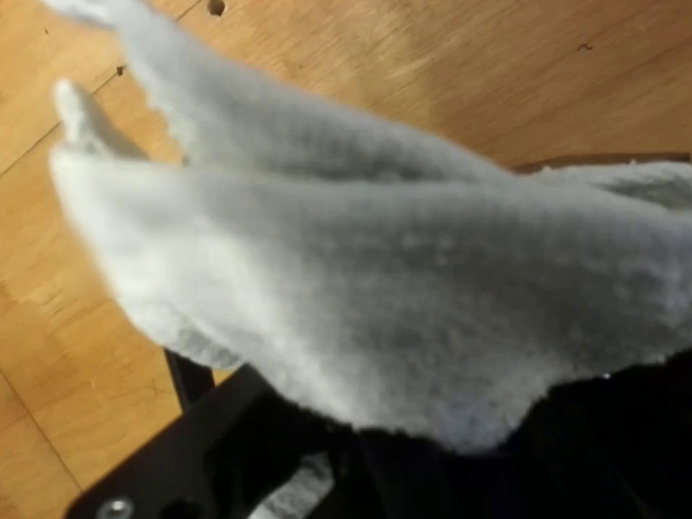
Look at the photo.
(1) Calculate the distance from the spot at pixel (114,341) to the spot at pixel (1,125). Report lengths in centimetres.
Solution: 15.6
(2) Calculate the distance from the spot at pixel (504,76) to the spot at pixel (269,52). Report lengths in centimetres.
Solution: 11.5
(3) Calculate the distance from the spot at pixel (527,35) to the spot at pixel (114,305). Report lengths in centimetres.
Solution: 28.1
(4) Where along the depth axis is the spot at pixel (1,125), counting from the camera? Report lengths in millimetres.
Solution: 322
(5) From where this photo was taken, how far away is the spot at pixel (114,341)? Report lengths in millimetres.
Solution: 345
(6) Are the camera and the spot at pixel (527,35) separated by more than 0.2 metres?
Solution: yes
